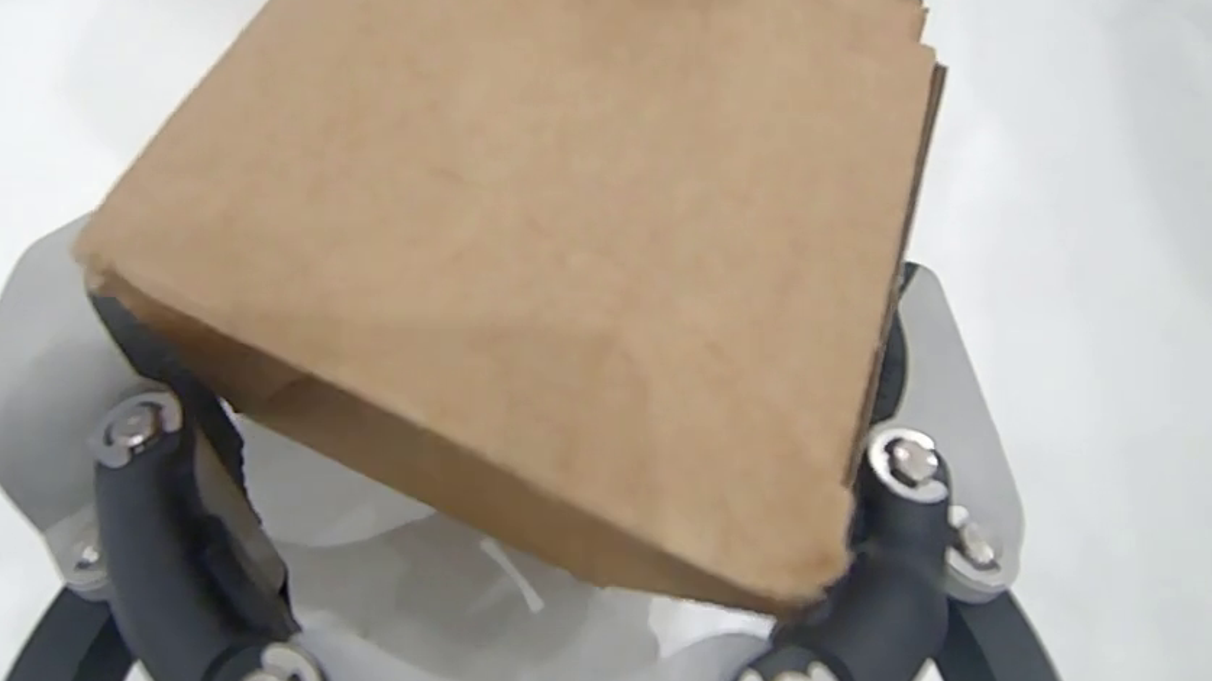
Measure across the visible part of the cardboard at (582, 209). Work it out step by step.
Real span ≈ 8.6 cm
Edge pixels: (234, 44), (878, 350)
Span in the image = √((878 - 234)² + (350 - 44)²) = 713 px
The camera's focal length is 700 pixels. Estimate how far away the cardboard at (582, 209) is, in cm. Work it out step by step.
Distance = focal length · real span / span in the image = 700 · 8.6 / 713 = 8.4 cm
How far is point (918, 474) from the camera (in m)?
0.08
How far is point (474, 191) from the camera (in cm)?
7.8
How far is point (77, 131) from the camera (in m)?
0.15
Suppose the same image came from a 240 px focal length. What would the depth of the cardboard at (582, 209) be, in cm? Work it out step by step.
Distance = focal length · real span / span in the image = 240 · 8.6 / 713 = 2.9 cm
